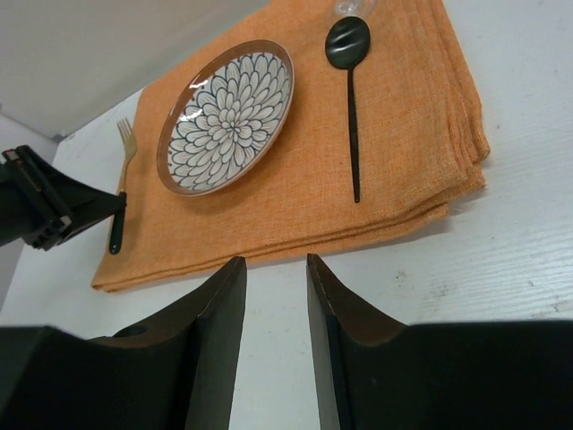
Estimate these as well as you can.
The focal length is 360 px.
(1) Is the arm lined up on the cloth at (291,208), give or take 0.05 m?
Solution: No.
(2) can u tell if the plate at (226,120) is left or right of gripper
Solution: Left.
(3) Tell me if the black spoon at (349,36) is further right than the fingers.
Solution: Yes.
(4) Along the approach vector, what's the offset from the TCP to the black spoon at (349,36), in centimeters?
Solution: 28.7 cm.
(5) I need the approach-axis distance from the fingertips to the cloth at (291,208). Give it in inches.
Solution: 5.3 in.
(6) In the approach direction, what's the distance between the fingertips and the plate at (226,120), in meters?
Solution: 0.292 m.
